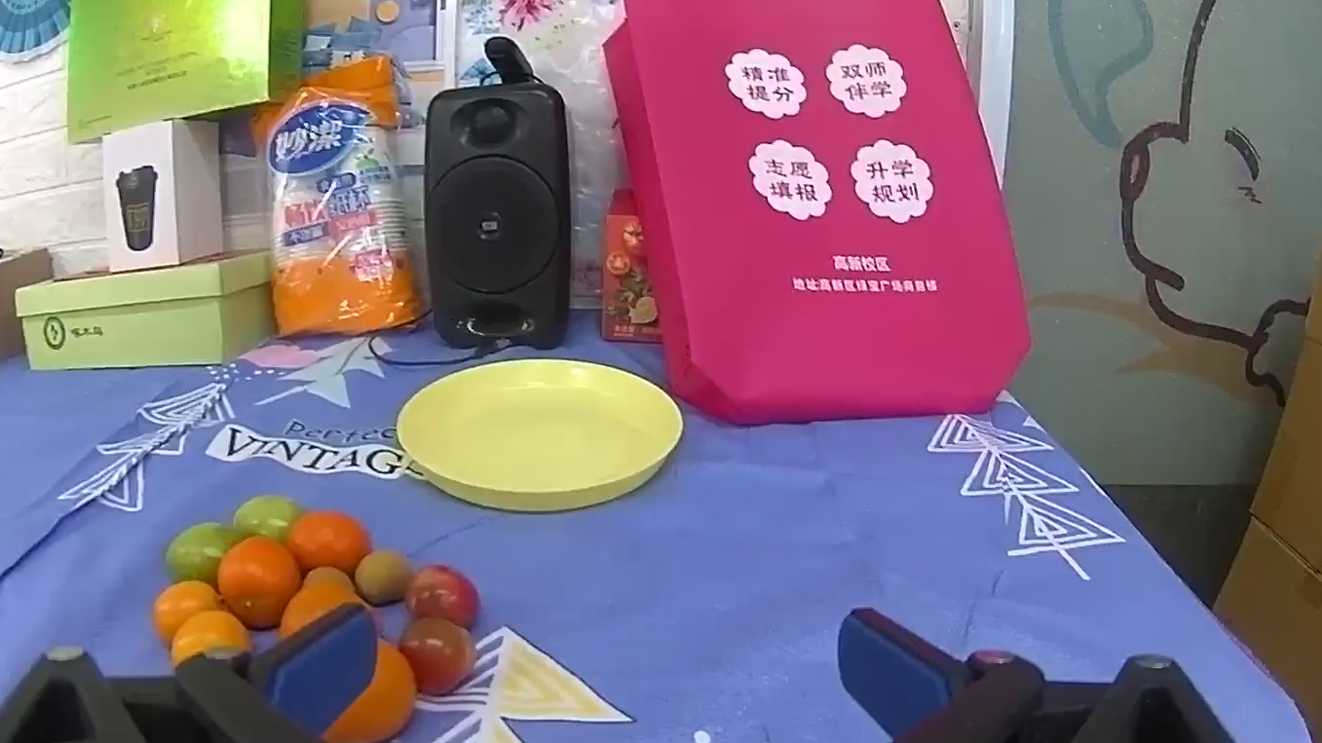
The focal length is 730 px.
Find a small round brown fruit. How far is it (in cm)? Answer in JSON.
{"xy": [382, 576], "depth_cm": 31.3}
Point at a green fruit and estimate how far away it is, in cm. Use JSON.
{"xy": [193, 555], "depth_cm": 30.9}
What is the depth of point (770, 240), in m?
0.509
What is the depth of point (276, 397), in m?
0.535
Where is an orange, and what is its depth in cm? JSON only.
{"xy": [257, 573], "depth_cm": 29.0}
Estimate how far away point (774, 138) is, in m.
0.532
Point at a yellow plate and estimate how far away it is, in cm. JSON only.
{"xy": [534, 436], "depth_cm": 48.0}
